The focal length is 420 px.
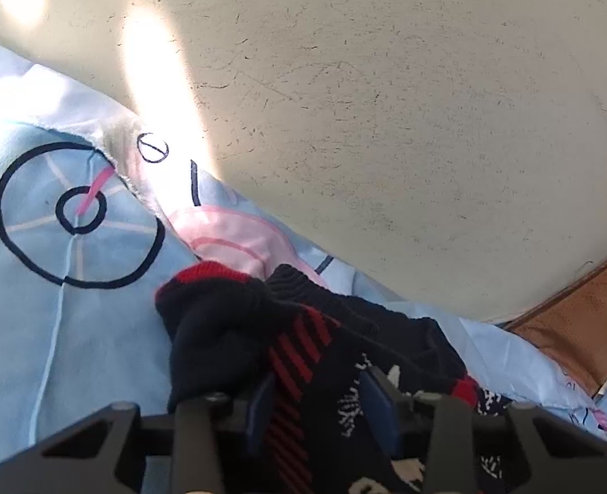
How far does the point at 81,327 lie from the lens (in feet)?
0.435

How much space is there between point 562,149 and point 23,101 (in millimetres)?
358

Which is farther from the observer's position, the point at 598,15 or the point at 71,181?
the point at 598,15

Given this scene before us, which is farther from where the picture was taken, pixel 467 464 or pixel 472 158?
pixel 472 158

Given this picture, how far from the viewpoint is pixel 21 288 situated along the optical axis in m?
0.124

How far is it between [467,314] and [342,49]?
0.285 meters

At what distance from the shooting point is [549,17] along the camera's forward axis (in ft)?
0.691

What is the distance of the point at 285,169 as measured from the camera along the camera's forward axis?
0.275m

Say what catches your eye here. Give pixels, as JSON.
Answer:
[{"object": "navy-and-red patterned knit garment", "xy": [313, 344]}]

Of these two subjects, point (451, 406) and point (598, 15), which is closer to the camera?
point (451, 406)

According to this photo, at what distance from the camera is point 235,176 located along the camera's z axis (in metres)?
0.273

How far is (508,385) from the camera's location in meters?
0.361

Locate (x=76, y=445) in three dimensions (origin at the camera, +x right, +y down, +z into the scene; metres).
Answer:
(-0.050, 0.041, 0.074)

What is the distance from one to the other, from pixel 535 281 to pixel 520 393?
0.114 m

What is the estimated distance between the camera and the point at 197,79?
0.228m

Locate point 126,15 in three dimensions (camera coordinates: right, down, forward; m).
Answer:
(-0.098, -0.130, 0.196)

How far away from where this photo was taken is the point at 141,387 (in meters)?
0.133

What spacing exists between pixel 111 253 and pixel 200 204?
0.081 m
